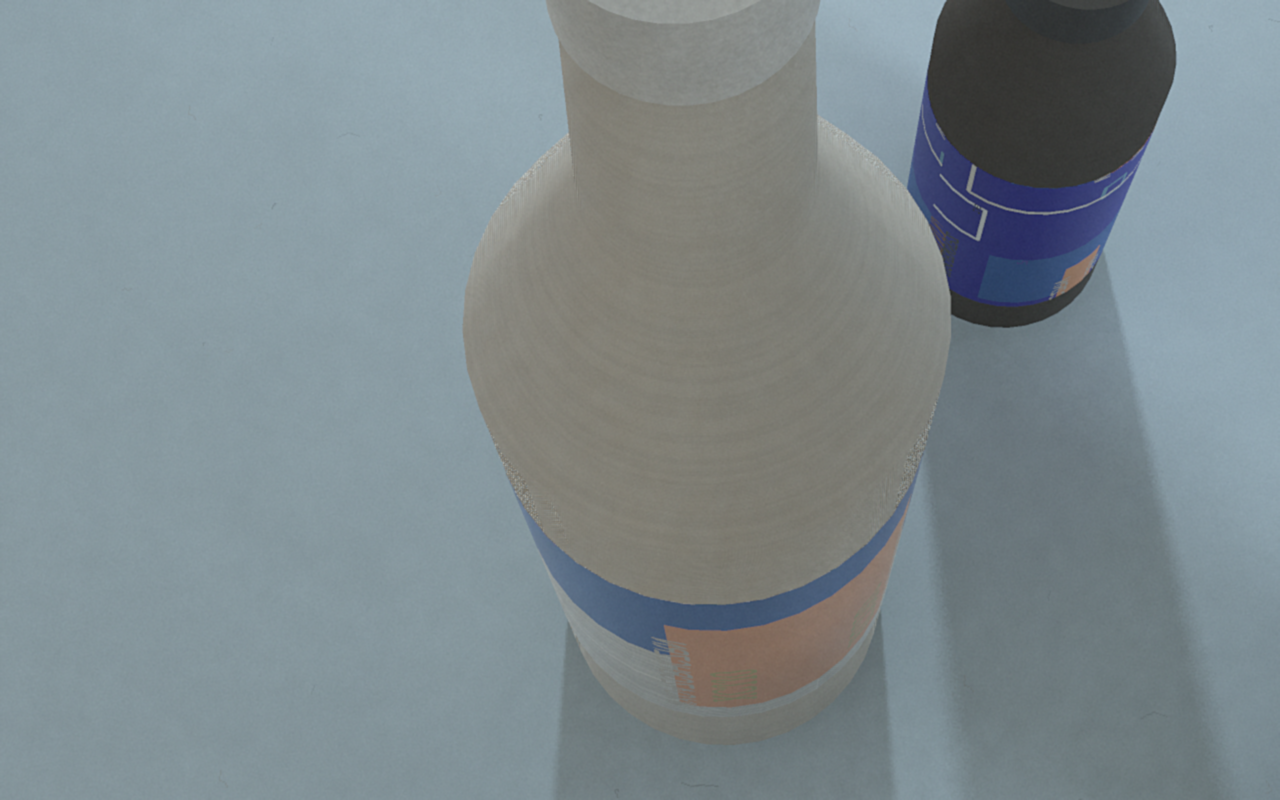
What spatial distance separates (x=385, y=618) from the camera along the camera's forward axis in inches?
18.92

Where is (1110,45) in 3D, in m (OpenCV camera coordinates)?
(0.093, -0.070, 0.385)

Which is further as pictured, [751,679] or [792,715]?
[792,715]

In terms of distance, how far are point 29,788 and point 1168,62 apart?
0.313m

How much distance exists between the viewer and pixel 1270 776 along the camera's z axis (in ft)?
1.497

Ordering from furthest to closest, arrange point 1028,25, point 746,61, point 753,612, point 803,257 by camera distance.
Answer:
point 1028,25 > point 753,612 > point 803,257 > point 746,61

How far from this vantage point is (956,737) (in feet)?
1.520

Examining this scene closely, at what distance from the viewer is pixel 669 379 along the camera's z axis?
0.263 meters

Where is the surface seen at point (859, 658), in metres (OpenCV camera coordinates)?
(0.051, 0.060, 0.453)

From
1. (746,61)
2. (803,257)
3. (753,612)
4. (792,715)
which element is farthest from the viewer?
(792,715)

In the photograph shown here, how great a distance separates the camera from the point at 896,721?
1.527 ft

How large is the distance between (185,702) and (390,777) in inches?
2.15

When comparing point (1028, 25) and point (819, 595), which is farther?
point (1028, 25)

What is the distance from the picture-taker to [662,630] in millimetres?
349

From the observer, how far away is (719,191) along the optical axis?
0.741 feet

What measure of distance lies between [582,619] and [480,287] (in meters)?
0.109

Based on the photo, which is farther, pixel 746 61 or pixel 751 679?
pixel 751 679

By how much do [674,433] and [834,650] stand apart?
0.142m

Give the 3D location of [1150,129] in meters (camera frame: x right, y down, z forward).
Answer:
(0.108, -0.057, 0.412)

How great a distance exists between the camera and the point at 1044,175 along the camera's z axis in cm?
41.2

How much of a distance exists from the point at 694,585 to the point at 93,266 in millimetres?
264

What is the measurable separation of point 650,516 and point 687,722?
16.5cm

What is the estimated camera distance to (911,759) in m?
0.462
